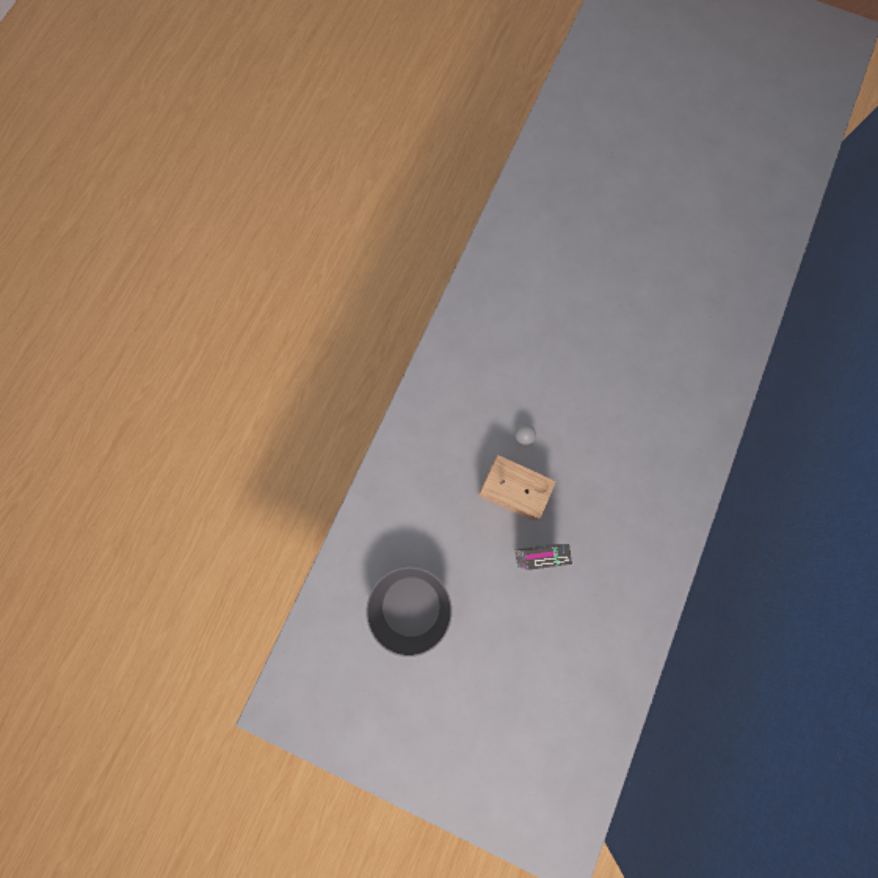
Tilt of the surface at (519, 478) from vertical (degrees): 90 degrees
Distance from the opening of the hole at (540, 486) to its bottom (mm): 5 mm
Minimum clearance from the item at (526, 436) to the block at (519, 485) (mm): 48 mm
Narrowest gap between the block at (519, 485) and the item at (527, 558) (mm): 47 mm
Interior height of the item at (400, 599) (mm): 67 mm
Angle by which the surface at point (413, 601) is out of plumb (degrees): 90 degrees
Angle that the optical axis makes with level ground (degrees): 79 degrees
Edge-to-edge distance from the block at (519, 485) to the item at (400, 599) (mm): 165 mm
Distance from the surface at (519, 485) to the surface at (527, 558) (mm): 138 mm
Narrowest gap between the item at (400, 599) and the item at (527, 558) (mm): 135 mm
